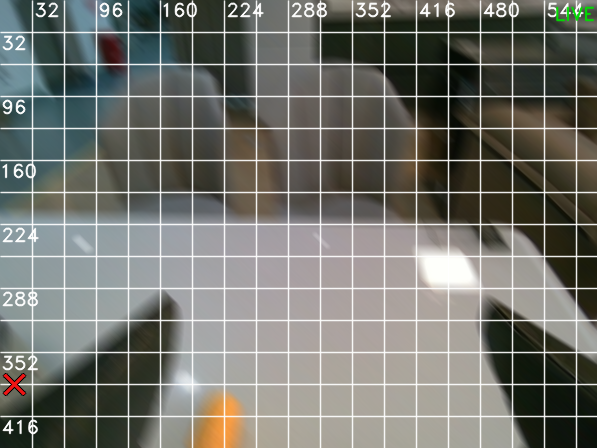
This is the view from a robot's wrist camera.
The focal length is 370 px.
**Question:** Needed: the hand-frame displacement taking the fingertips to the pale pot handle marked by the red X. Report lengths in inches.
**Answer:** left by 11.4, down by 9.7 and forward by 6.4

